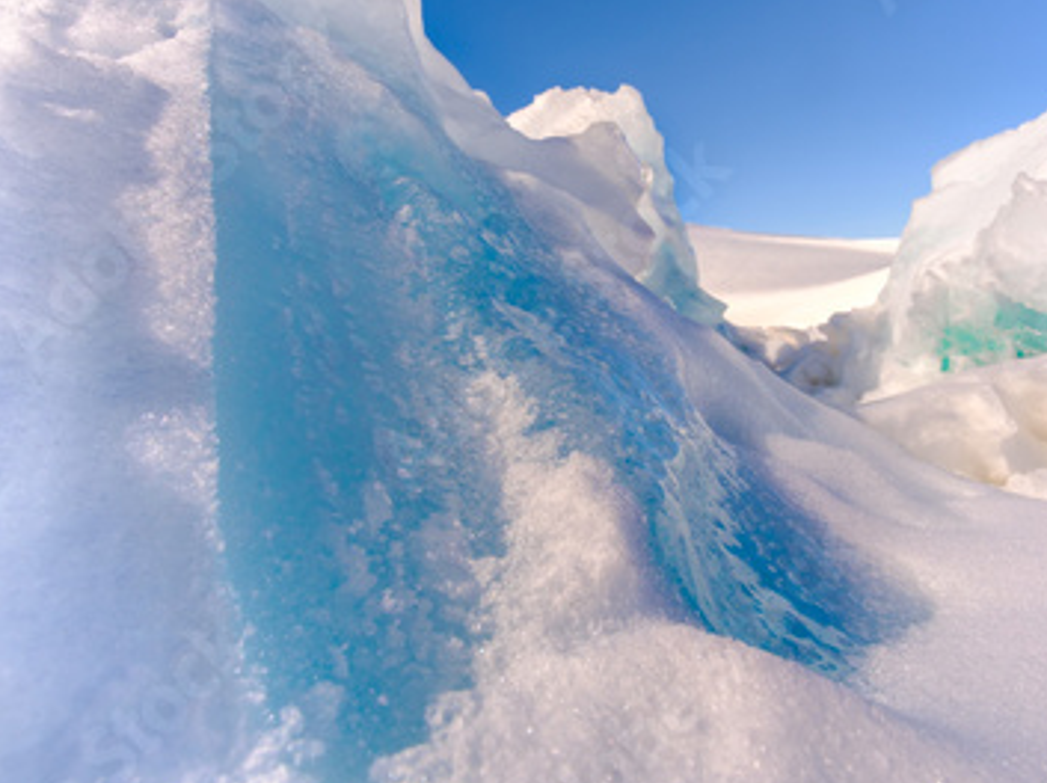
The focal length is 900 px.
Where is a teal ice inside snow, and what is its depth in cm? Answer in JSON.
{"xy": [404, 446], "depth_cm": 77.3}
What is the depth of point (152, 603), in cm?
63.9
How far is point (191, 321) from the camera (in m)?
0.751
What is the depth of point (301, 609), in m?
0.666
